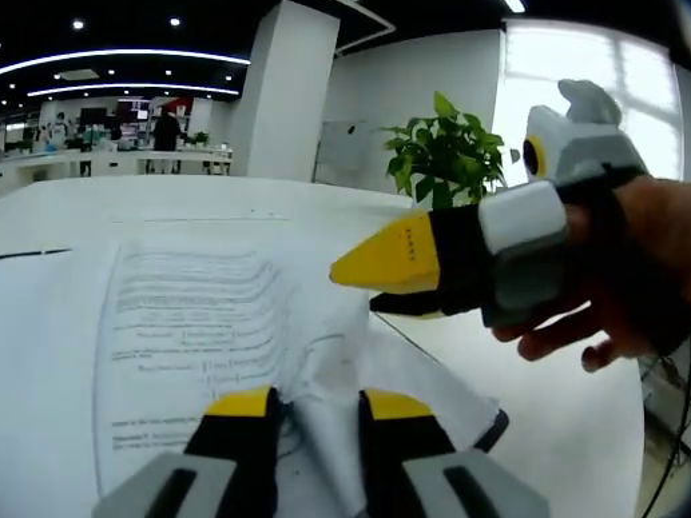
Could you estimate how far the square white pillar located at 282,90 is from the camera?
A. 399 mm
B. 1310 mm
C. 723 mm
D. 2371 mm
D
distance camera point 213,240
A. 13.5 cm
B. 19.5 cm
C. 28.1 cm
C
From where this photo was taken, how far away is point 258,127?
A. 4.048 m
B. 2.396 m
B
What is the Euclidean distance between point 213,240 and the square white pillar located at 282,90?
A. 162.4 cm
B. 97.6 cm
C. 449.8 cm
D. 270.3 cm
D
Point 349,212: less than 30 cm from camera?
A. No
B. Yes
A
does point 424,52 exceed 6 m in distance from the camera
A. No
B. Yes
A
